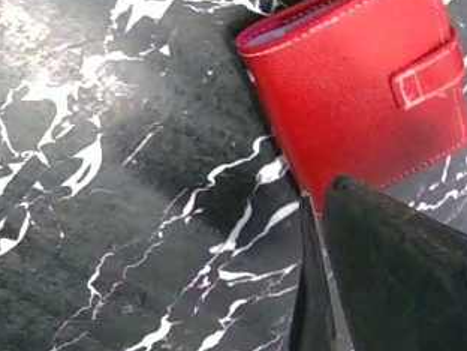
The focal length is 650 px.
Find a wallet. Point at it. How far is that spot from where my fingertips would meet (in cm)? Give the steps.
Where the fingertips would meet: pixel (129, 184), depth ≈ 14.9 cm
Wallet: pixel (350, 56), depth ≈ 24.2 cm
Ahead = object depth - fingertip depth = 24.2 - 14.9 = 9.3 cm
Right of the fingertips ≈ 8.1 cm
Down from the fingertips ≈ -3.7 cm
Distance = √(ahead² + right² + down²) = √(9.3² + 8.1² + (-3.7)²) = 12.9 cm
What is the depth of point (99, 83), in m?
0.245
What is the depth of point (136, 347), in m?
0.328
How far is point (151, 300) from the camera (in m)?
0.314
